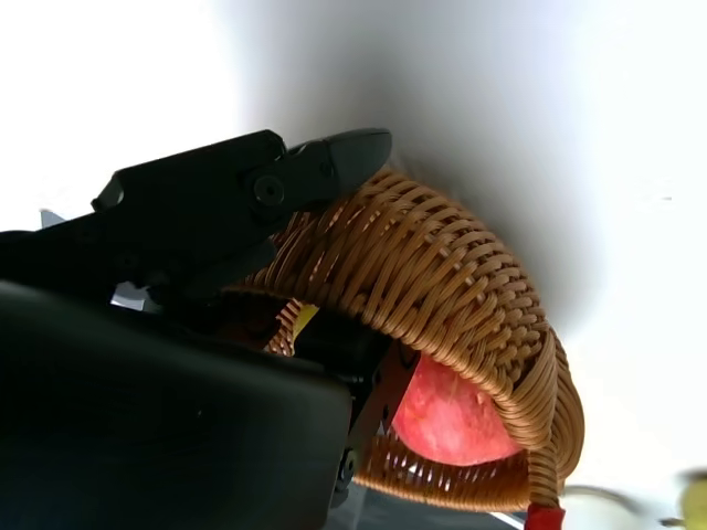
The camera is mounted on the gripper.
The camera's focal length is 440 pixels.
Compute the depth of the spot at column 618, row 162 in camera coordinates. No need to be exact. 17 cm
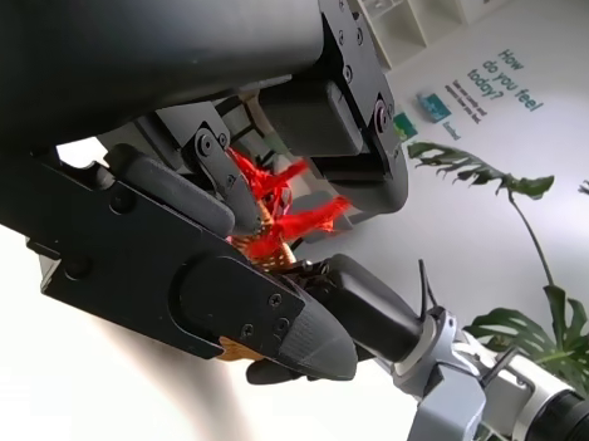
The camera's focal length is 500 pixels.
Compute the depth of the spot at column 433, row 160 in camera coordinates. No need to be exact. 220 cm
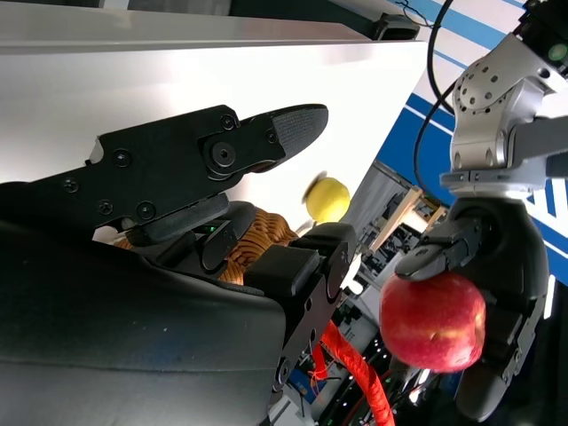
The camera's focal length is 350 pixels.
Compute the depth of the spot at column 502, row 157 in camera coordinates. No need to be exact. 27 cm
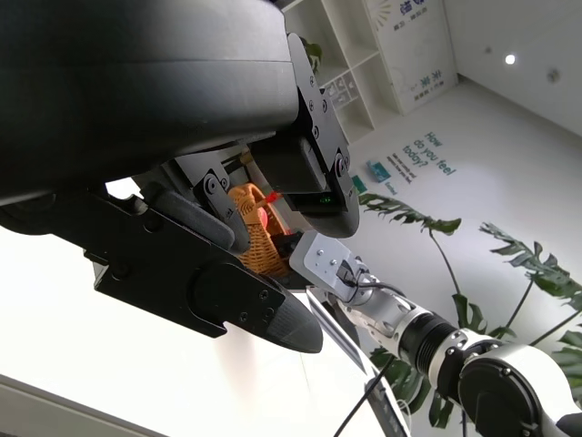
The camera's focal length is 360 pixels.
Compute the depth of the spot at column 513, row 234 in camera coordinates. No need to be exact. 277 cm
